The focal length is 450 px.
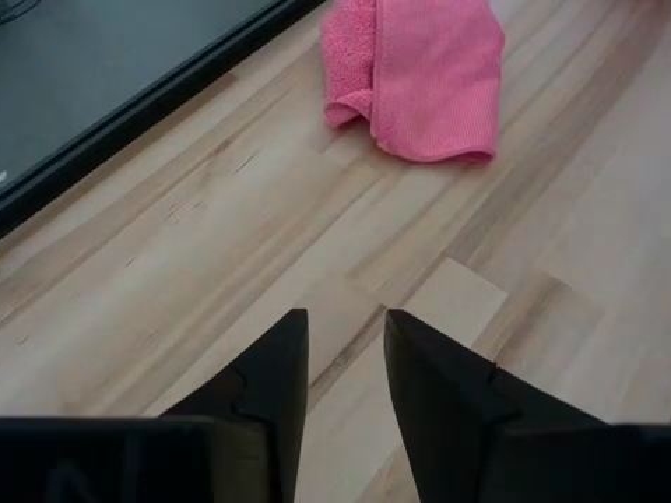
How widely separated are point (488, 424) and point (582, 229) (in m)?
0.271

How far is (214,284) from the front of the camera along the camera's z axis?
0.281 m

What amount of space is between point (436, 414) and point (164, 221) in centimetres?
27.5

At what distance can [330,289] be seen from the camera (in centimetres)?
27.6

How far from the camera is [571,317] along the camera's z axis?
0.857 feet

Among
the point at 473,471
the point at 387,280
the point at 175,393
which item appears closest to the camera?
the point at 473,471

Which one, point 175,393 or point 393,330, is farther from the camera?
point 175,393

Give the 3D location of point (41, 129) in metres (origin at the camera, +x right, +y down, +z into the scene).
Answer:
(-1.093, -0.454, 1.602)

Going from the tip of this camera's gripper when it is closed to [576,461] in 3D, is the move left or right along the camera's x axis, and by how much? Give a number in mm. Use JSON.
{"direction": "right", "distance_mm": 19}

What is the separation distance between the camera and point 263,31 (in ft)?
1.338

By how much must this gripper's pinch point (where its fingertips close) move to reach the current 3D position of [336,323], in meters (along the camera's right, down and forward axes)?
(-0.003, 0.022, 0.155)

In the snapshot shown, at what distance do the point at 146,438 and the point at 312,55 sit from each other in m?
0.408

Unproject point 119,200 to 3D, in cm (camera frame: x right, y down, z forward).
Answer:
(-15.8, -3.7, 32.0)

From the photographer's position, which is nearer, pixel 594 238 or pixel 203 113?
pixel 594 238

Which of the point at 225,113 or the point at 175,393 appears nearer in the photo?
the point at 175,393

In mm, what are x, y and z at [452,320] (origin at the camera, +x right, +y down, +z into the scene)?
(66, 40, 263)

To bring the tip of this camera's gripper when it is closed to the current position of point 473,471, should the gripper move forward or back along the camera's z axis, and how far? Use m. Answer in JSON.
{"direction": "back", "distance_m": 0.048}

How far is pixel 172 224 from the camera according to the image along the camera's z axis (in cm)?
30.6

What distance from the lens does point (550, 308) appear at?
0.869 ft

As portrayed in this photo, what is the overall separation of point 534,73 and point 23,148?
5.779ft

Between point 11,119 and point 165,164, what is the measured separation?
1762 mm

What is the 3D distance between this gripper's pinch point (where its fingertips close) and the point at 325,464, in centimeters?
14.4

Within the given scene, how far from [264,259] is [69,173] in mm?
170

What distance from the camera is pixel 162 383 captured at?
24.9cm

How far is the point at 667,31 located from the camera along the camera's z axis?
1.271ft

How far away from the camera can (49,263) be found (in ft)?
0.963

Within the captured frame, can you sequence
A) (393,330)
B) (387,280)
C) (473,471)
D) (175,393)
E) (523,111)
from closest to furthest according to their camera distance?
(473,471) → (393,330) → (175,393) → (387,280) → (523,111)
